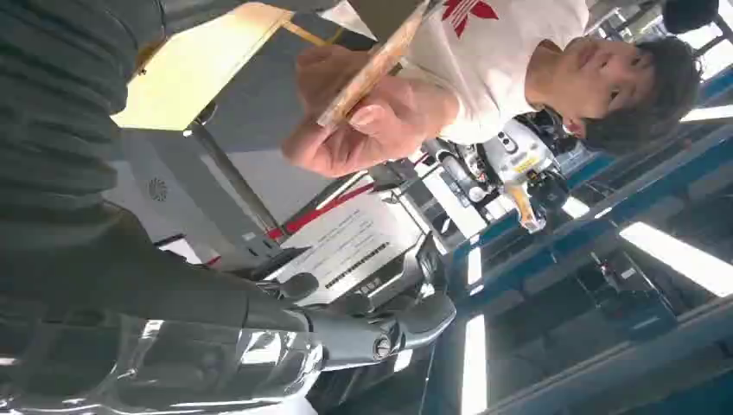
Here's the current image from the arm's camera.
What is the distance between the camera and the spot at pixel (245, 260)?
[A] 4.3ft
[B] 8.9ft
[A] 4.3ft
